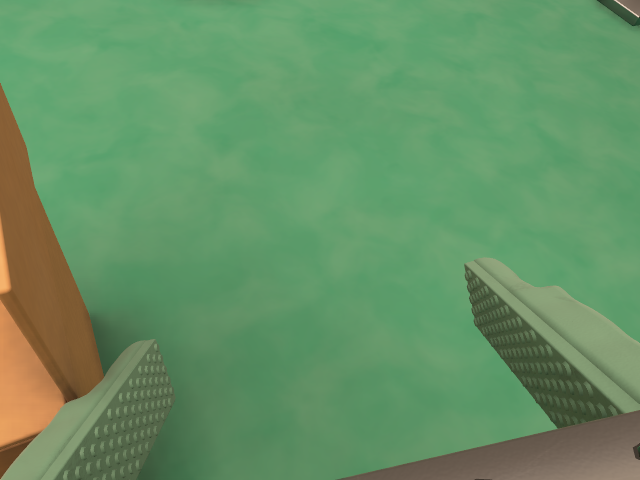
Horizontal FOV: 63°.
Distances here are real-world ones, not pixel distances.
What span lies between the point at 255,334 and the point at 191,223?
0.096m

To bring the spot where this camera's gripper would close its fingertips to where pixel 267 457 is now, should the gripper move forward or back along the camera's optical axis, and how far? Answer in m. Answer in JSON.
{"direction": "forward", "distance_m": 0.091}

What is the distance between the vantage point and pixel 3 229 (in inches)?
4.58

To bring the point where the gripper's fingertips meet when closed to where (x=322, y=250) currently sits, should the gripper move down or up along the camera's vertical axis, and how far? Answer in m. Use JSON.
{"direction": "up", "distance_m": 0.025}

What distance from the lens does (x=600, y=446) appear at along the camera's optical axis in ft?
0.213

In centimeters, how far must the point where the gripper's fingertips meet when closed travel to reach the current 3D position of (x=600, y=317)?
9.3

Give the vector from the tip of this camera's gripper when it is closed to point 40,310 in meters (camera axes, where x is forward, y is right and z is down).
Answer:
(-0.050, -0.069, -0.014)

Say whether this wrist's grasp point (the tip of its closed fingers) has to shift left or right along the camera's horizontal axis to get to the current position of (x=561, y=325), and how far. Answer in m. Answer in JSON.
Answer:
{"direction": "right", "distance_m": 0.055}

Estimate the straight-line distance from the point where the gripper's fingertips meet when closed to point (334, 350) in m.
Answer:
0.139

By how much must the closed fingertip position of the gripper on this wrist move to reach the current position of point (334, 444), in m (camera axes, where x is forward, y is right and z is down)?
(0.100, 0.009, 0.078)

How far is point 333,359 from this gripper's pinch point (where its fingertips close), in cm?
13.7

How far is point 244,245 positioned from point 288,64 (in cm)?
21.8

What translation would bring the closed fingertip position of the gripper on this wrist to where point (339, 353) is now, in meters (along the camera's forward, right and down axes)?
(0.133, 0.013, 0.036)

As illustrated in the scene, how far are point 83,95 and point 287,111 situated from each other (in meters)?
0.167

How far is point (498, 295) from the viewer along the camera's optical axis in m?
0.145

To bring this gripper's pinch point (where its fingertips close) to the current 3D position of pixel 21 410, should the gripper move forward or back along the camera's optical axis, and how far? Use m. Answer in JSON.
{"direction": "back", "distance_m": 0.036}

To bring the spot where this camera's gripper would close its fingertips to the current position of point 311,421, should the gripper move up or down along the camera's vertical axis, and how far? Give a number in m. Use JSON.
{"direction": "down", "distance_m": 0.068}

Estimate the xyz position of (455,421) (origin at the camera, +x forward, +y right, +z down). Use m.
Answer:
(0.299, 0.077, 0.103)

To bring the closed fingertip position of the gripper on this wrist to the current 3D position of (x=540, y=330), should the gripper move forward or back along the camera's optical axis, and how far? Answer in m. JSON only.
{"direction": "back", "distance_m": 0.063}

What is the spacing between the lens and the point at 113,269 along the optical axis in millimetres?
333
